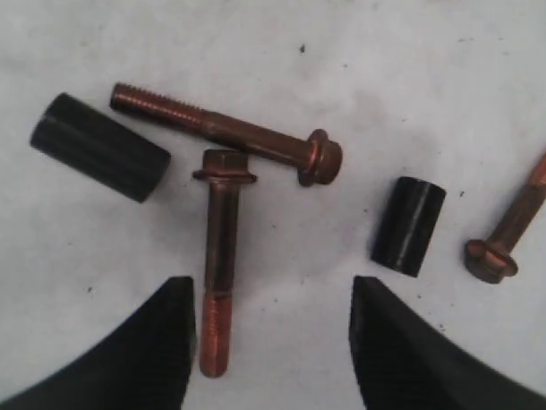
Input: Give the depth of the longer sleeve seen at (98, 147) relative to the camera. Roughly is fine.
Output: The longer sleeve seen at (98, 147) lies at roughly 12 cm from the camera.
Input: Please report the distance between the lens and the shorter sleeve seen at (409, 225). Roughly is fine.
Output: Judging by eye, the shorter sleeve seen at (409, 225) is 16 cm from the camera.
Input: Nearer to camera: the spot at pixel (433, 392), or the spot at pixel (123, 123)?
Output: Of the spot at pixel (433, 392) and the spot at pixel (123, 123), nearest the camera position is the spot at pixel (433, 392).
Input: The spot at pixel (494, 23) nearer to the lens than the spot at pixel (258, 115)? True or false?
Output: false
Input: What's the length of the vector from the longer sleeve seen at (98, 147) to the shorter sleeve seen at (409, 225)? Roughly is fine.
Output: The direct distance between the longer sleeve seen at (98, 147) and the shorter sleeve seen at (409, 225) works out to 11 cm.
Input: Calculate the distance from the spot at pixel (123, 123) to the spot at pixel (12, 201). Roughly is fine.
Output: The estimated distance from the spot at pixel (12, 201) to the spot at pixel (123, 123) is 4 cm.
